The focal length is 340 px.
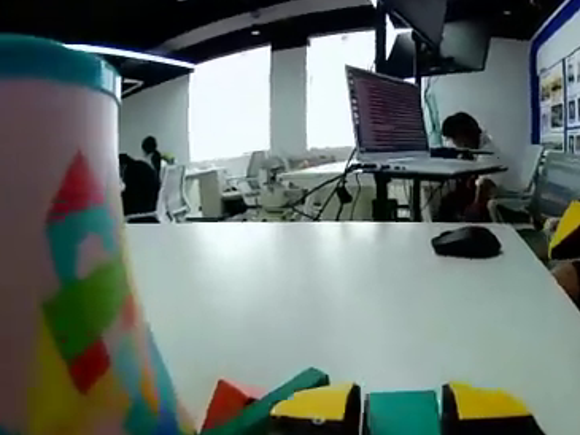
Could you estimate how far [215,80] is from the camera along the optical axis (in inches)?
206.72

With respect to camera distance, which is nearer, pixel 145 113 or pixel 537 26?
pixel 537 26

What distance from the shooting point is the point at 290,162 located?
4.721 meters

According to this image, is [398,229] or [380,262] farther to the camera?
[398,229]

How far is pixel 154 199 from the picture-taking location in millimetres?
2510

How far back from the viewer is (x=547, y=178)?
1507 mm

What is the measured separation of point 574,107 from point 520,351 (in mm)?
3109

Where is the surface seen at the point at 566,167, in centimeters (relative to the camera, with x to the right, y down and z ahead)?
(147.6, -31.3, 134.8)

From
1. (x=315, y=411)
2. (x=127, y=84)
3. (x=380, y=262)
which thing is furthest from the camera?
(x=127, y=84)

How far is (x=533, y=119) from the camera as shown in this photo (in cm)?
326.1

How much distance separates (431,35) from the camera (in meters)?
0.908

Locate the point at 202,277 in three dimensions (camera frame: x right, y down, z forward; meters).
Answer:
(-0.127, 0.080, 0.458)

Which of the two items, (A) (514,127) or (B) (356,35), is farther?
(B) (356,35)

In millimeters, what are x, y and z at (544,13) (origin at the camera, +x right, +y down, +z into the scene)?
(2619, -2477, 2445)

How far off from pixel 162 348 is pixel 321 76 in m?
4.842

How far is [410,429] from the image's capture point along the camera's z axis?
8.1 centimetres

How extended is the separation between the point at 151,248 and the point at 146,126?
6070mm

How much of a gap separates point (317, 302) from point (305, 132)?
15.277ft

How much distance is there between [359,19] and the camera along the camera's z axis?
404.4 centimetres

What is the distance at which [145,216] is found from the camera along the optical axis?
2.403 m

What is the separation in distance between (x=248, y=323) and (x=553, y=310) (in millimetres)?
301

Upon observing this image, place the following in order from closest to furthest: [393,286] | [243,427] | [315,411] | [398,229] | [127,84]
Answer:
1. [315,411]
2. [243,427]
3. [393,286]
4. [398,229]
5. [127,84]

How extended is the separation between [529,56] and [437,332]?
4.729 meters
